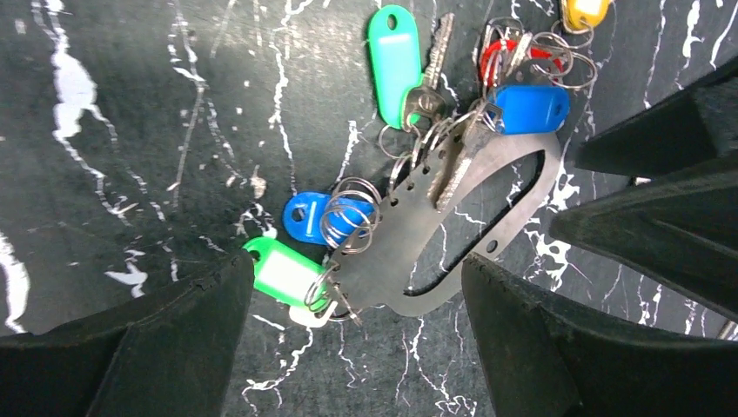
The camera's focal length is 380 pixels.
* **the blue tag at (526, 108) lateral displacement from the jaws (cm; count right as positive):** +7.8
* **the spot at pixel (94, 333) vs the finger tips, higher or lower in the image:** lower
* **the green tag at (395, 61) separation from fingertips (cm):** 8.1
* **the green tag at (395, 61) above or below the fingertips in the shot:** above
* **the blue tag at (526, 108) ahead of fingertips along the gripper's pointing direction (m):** 0.065
